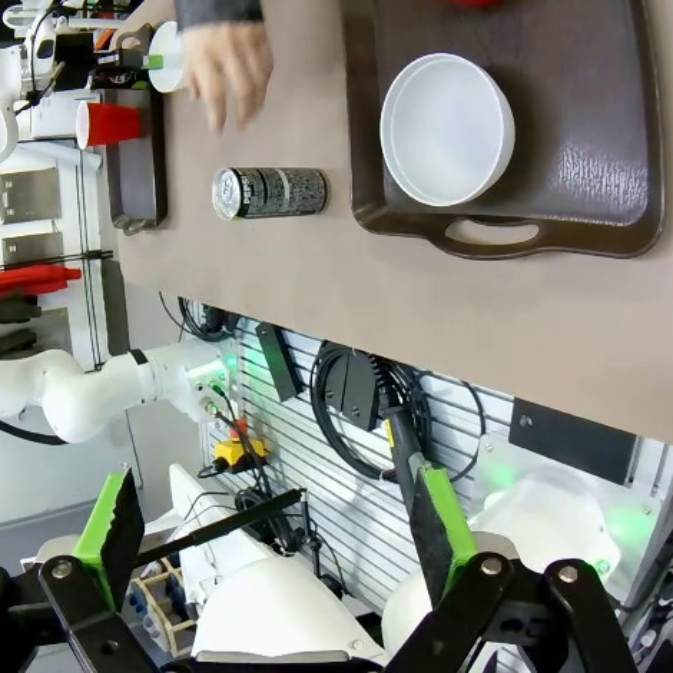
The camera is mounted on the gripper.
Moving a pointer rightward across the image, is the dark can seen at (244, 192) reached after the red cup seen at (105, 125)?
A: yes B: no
A: yes
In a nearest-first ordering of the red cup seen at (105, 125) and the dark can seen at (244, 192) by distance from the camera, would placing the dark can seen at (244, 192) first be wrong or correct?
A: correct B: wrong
A: correct
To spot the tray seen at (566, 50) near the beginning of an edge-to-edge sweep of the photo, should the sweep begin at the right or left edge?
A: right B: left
A: right
